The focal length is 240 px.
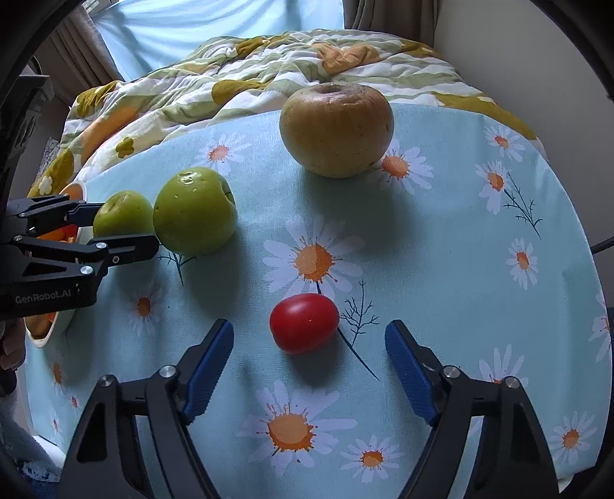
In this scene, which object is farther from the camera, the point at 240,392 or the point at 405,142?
the point at 405,142

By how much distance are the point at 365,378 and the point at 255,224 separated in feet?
0.384

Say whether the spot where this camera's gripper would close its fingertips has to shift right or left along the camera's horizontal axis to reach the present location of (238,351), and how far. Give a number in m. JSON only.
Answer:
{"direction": "left", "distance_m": 0.041}

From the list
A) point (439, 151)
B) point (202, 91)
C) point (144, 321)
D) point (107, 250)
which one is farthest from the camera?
point (202, 91)

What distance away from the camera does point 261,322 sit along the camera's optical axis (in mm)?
132

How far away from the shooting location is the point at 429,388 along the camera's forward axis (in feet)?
0.210

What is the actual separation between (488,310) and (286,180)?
166 mm

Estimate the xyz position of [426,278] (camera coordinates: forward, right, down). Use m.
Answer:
(0.130, 0.072, 0.010)

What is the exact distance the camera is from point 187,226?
11.3 centimetres

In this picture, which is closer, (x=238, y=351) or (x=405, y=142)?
(x=238, y=351)

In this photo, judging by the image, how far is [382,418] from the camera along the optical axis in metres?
0.107

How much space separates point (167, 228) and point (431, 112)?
25.2 centimetres

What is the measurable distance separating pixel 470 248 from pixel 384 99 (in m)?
0.111

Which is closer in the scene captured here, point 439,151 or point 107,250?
point 107,250

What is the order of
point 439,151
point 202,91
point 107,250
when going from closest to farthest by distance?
1. point 107,250
2. point 439,151
3. point 202,91

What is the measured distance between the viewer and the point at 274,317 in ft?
0.370

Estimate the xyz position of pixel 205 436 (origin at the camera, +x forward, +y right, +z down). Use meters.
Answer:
(0.110, -0.065, 0.112)

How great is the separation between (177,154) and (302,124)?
0.495 feet

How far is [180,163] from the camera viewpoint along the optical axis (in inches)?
7.28

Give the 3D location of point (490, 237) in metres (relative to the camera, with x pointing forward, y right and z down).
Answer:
(0.133, 0.133, -0.018)

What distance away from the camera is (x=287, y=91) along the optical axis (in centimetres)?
38.7

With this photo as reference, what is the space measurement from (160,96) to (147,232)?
30.23 inches

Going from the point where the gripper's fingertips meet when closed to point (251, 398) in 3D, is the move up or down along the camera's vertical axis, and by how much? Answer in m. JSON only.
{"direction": "down", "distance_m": 0.042}

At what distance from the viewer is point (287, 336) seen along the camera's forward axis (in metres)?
0.107

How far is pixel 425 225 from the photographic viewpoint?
0.141 m

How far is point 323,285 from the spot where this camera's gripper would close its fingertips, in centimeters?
2.5

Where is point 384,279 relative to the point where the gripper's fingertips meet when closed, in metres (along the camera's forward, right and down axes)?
(0.004, 0.044, -0.027)
